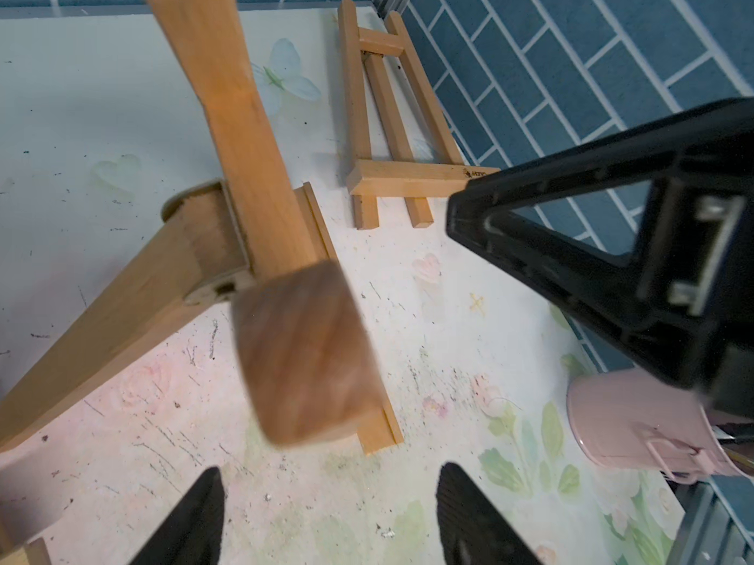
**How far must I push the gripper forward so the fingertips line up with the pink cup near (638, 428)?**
18.3 centimeters

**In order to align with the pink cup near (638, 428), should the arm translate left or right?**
right

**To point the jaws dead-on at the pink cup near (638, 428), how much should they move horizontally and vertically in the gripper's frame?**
right by 29.7 centimeters, down by 20.1 centimeters

